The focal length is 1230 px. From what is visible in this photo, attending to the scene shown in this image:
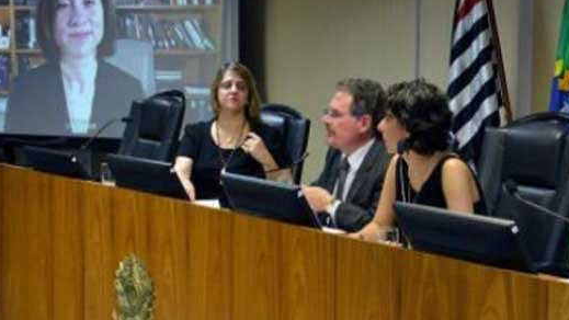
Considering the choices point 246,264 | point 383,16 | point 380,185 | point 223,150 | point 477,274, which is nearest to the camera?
point 477,274

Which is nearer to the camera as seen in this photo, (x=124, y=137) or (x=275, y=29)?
(x=124, y=137)

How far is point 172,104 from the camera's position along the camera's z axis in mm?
5067

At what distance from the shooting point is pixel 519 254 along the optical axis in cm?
237

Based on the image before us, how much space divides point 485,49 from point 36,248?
2.22 m

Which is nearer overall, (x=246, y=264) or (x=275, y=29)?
(x=246, y=264)

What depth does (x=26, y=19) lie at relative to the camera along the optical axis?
7.19m

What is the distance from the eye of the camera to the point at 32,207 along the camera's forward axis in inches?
165

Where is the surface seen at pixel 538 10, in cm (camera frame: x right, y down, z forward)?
(111, -65, 538)

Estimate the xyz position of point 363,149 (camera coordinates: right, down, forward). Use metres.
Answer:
(0.25, -0.03, 3.93)

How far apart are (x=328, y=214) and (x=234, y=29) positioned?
3117 mm

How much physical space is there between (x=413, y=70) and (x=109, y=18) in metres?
1.89

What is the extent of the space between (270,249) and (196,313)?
0.42m

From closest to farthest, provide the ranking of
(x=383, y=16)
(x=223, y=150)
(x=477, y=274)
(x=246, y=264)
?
(x=477, y=274)
(x=246, y=264)
(x=223, y=150)
(x=383, y=16)

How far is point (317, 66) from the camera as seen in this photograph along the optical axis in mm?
6550

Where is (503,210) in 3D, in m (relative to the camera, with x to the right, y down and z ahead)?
(0.66, 0.15, 3.72)

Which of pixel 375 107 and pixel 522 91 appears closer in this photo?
pixel 375 107

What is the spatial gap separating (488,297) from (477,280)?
0.04 m

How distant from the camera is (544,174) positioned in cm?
360

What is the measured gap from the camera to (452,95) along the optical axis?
539 cm

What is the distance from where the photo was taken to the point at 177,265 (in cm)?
346

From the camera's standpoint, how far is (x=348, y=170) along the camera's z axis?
3.96 metres

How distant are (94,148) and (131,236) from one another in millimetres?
3351
